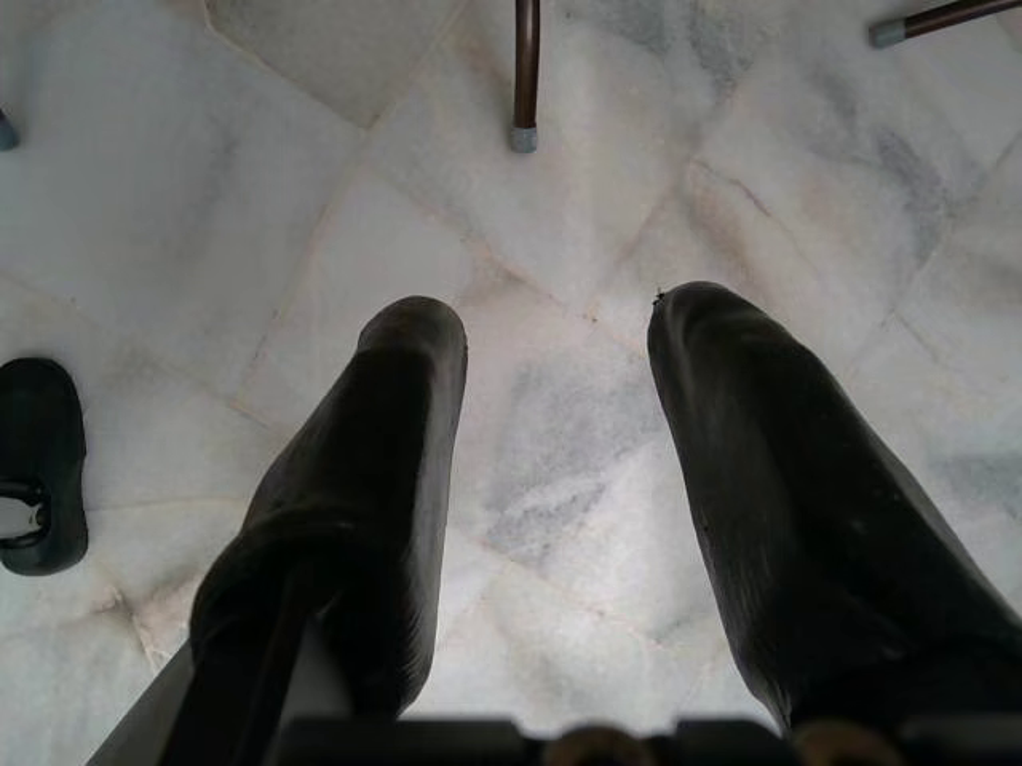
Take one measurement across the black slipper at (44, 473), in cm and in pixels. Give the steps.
Real size ≈ 20.2 cm
Edge pixels: (44, 358), (44, 575)
Size in the image = 575 - 358 = 217 px
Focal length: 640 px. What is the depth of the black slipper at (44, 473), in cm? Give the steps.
Depth = focal length * real size / size in the image = 640 * 20.2 / 217 = 59.6 cm
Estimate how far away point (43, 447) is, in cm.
57.6
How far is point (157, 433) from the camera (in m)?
0.61
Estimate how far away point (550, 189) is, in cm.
65.3
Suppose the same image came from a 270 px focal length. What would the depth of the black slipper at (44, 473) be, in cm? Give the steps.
Depth = focal length * real size / size in the image = 270 * 20.2 / 217 = 25.1 cm
